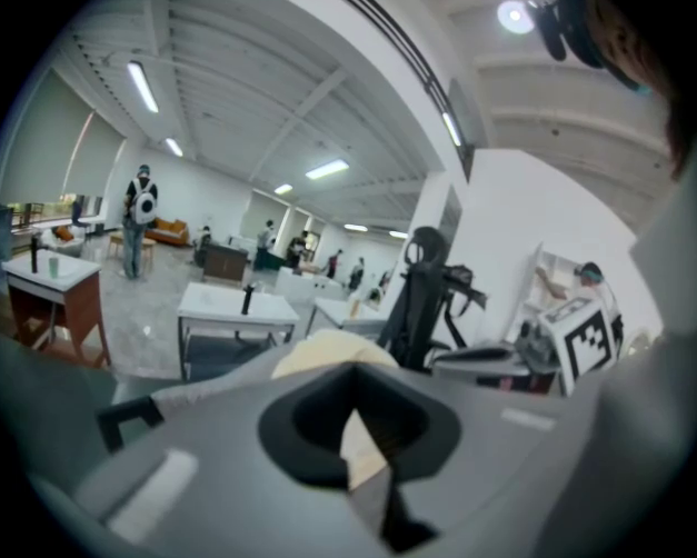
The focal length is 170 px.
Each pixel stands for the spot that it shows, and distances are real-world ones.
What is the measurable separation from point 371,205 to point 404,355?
4163mm

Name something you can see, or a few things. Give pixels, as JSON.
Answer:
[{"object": "garment", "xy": [327, 348]}]

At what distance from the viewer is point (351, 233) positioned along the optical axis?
595.8 centimetres

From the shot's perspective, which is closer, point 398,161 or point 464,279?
point 464,279

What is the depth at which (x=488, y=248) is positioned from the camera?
190.0 cm

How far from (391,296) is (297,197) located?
4.78 metres

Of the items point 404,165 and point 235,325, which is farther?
point 404,165

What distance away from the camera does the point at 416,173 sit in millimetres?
2210

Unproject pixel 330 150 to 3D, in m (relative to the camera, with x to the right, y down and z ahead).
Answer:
(-0.292, -2.067, 2.299)

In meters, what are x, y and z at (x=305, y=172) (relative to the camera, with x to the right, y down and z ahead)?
(-1.000, -2.438, 3.407)

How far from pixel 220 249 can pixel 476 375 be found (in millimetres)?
3449

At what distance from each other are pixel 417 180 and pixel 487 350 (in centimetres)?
289.2

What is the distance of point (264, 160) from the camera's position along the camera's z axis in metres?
2.79

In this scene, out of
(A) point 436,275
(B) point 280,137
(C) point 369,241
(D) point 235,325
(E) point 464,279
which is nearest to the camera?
(A) point 436,275

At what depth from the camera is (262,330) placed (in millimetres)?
922

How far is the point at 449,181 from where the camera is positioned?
168.2cm

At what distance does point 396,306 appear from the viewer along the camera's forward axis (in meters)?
1.27

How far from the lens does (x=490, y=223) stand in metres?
1.90
